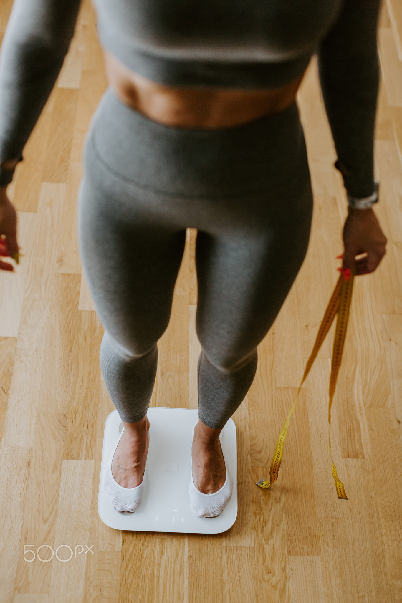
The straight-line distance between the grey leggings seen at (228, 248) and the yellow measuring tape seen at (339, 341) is 0.4 m.
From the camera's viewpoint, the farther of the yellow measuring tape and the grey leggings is the yellow measuring tape.
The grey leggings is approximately 0.4 m in width.
